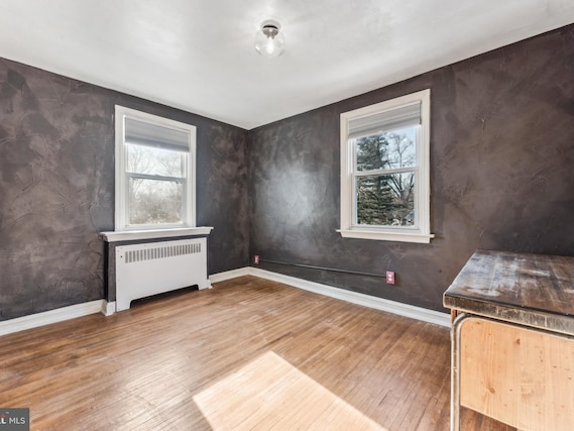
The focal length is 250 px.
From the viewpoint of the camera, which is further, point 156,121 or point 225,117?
point 225,117

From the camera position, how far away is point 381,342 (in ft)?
7.03

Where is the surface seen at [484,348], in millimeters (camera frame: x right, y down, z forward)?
(745, 502, 970)

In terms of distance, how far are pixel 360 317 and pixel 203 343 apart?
5.10ft

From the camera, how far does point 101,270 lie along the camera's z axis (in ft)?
9.13

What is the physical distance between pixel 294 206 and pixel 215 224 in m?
1.26

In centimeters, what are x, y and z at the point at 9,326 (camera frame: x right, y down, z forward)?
(-249, 100, 223)

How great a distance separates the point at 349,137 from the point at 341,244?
133cm

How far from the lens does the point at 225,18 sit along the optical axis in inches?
70.6

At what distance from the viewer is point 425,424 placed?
52.6 inches

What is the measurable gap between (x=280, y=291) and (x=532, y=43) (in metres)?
3.45

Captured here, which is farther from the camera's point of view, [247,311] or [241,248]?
[241,248]

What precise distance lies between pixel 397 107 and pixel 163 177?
2.94 meters

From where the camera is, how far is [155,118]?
10.5 ft

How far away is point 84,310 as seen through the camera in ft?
8.64

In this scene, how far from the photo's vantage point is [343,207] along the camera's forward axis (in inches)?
125

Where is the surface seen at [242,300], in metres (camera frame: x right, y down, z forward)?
(-0.55, 1.04, 3.11)

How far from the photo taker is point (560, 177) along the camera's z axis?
196 centimetres

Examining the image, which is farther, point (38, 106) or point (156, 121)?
point (156, 121)

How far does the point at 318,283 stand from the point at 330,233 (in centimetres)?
70

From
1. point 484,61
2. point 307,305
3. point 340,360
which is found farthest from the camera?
point 307,305

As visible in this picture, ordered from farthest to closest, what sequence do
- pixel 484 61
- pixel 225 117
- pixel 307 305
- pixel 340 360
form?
pixel 225 117 → pixel 307 305 → pixel 484 61 → pixel 340 360

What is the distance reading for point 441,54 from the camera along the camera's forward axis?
225 centimetres
